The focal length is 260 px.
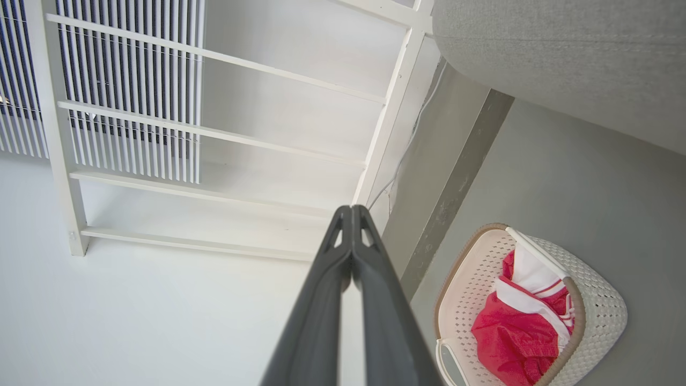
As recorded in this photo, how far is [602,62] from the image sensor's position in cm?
16.5

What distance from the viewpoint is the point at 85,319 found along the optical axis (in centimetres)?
75.1

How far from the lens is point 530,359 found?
41.3 centimetres

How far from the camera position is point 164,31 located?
609 mm

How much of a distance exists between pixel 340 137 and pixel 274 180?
311 millimetres

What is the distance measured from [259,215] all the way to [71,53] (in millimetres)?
675

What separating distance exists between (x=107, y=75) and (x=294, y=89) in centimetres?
51.2

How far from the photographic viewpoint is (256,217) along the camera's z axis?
0.981m

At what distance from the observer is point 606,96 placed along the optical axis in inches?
7.12

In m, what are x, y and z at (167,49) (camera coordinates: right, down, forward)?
(-0.428, -0.350, 0.626)

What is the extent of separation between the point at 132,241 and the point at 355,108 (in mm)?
887

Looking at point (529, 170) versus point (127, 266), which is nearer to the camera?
point (529, 170)

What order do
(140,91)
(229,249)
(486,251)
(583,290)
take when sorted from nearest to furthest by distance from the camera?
(583,290)
(486,251)
(140,91)
(229,249)

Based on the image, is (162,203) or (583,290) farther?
(162,203)

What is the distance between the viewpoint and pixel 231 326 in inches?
33.84

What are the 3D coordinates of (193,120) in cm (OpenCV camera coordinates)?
(-41.3, -20.1, 72.5)

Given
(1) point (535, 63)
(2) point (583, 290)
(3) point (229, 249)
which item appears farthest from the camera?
(3) point (229, 249)

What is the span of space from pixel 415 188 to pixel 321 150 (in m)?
0.394

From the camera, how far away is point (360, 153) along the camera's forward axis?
1.044m

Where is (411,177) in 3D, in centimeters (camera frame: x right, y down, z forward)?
(23.7, -5.2, 90.9)

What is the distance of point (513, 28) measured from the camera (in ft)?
0.746

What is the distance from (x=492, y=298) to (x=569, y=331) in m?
0.125

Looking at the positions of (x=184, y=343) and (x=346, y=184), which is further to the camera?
(x=346, y=184)
